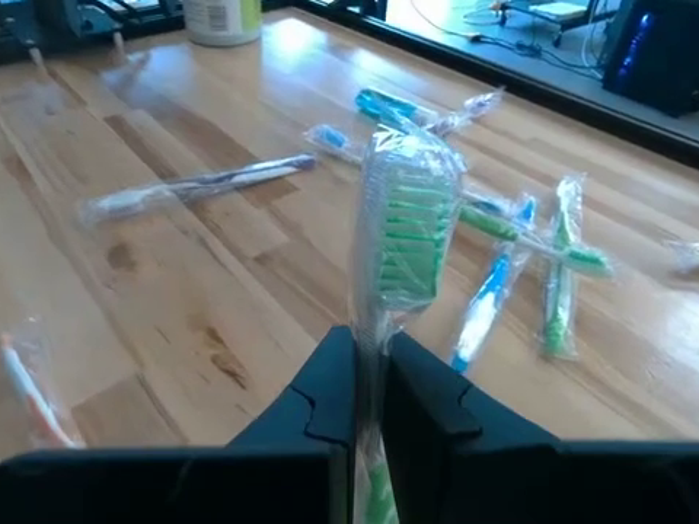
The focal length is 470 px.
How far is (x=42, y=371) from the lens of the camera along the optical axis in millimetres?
258

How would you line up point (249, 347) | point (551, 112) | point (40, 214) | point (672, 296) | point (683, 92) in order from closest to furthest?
point (249, 347), point (672, 296), point (40, 214), point (551, 112), point (683, 92)

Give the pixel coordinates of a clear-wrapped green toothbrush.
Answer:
(407, 240)

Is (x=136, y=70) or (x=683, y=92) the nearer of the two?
(x=136, y=70)

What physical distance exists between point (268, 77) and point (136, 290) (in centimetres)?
36.4

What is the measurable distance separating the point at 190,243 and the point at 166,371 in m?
0.113

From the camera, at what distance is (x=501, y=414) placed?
0.216 ft

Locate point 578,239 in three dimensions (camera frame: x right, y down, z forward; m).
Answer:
(0.167, -0.017, 0.351)

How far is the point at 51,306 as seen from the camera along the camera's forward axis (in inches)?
11.52

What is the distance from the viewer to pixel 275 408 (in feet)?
0.217

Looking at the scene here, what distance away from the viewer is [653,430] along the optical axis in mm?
257

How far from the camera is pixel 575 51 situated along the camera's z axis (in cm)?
323.7

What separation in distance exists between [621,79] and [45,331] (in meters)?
3.220

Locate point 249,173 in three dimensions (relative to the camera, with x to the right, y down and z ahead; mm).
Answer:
(-87, -77, 406)

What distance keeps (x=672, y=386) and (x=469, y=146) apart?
0.277 metres

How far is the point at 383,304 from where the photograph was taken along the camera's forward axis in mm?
95

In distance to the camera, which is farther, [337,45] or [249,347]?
[337,45]

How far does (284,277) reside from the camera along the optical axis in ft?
1.068
